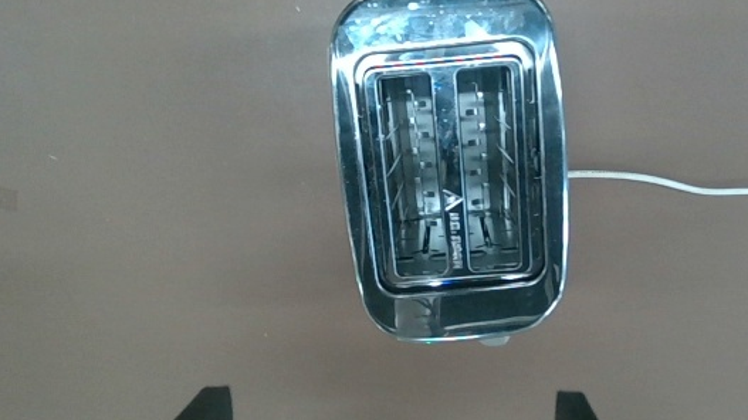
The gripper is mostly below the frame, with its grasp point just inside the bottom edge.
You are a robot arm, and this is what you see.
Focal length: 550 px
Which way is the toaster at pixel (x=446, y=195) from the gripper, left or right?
right
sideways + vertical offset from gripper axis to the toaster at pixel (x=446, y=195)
The gripper should go 2.1 centimeters to the right and 4.0 centimeters up.
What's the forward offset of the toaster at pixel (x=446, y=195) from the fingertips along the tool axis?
Around 22.8 centimeters to go.
